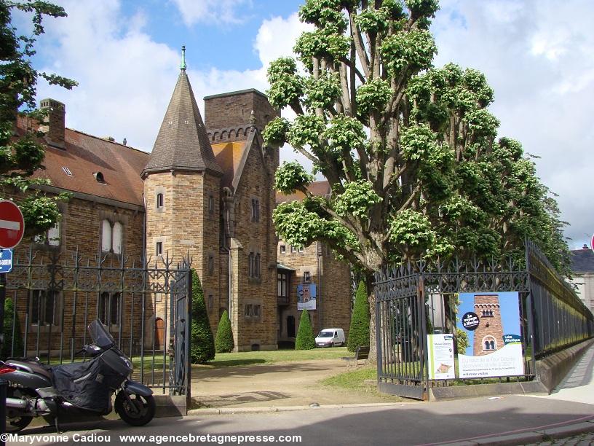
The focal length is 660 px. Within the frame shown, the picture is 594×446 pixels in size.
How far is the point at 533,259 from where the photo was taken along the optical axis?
1437 centimetres

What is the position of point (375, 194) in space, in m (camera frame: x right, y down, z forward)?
(2.21, -0.81, 18.58)

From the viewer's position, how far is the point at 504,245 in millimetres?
33438

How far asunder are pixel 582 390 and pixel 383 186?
828 cm

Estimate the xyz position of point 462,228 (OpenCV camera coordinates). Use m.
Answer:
(6.23, 0.21, 24.78)

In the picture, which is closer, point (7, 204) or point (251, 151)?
point (7, 204)

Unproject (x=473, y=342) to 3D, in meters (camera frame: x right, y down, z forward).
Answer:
(3.46, 2.33, 12.93)

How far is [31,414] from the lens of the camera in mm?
8945

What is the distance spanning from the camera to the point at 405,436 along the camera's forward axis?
901cm

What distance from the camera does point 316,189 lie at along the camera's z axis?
66250mm

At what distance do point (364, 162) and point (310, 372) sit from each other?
283 inches

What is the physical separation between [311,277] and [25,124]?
99.8ft

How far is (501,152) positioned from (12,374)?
26.2m

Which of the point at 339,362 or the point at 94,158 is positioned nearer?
the point at 339,362

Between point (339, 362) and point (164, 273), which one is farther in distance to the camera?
point (339, 362)

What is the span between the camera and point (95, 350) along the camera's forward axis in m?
9.40

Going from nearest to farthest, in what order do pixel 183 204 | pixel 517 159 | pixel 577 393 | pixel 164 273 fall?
pixel 164 273, pixel 577 393, pixel 517 159, pixel 183 204

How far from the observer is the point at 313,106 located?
766 inches

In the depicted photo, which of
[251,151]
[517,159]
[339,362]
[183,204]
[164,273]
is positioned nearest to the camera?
[164,273]

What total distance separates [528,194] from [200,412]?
25.6 m

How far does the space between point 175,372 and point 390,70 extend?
483 inches

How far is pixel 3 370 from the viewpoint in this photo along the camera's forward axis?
8.81 meters

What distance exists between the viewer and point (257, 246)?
46.8 meters
